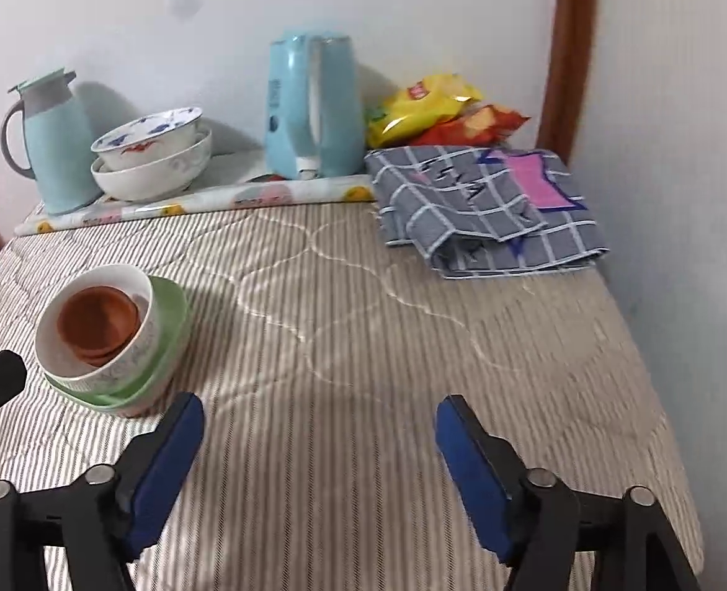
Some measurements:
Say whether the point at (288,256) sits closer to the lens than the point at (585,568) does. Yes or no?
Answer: no
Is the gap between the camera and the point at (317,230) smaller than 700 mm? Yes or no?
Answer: yes
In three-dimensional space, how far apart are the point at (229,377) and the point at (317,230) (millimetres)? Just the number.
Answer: 211
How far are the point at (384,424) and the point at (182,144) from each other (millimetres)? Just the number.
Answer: 439
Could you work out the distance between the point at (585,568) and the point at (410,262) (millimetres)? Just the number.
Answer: 340
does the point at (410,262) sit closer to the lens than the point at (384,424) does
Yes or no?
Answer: no
